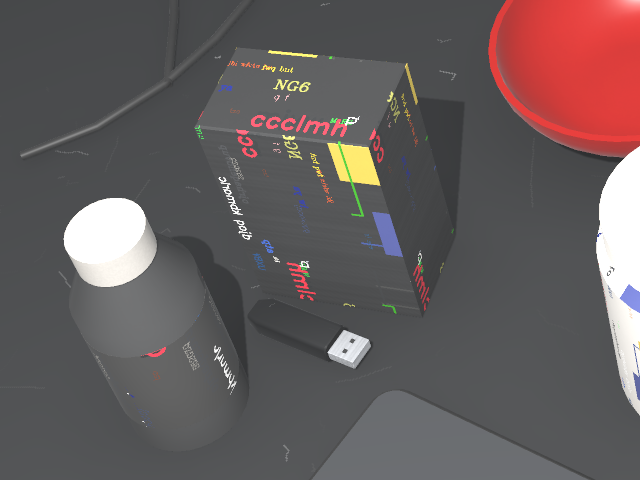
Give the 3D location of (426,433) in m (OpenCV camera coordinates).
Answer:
(0.039, 0.071, 0.655)

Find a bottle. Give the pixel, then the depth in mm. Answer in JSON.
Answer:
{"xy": [153, 328], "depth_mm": 633}

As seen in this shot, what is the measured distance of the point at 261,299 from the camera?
714mm

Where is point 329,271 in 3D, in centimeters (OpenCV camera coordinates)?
(0.4, 1.2, 69.8)

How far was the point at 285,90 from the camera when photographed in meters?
0.655

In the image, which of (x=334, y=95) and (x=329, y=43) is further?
(x=329, y=43)

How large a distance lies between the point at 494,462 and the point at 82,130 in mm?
273

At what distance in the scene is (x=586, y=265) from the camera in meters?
0.698

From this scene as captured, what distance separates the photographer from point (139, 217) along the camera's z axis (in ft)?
2.054

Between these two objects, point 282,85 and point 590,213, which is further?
point 590,213

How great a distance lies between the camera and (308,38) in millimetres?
821

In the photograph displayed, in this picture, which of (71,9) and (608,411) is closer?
(608,411)

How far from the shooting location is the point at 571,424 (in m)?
0.652

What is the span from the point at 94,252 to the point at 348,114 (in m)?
0.103

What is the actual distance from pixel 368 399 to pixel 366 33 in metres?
0.204

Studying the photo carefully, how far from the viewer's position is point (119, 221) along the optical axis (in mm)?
627

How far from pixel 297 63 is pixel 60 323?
162mm

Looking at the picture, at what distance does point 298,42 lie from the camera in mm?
821
